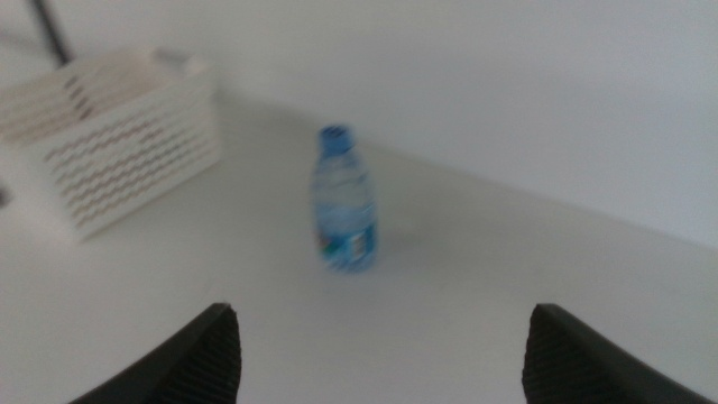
> which is narrower irl: the blue cap @ 334,135 or the bottle?
The blue cap.
> How must the blue cap @ 334,135 translate in the camera frame (left/right, up/down, forward/back) to arrive where the bottle @ 342,194 is? A rough figure will do.
0.01 meters right, 0.06 meters down, 0.01 meters forward.
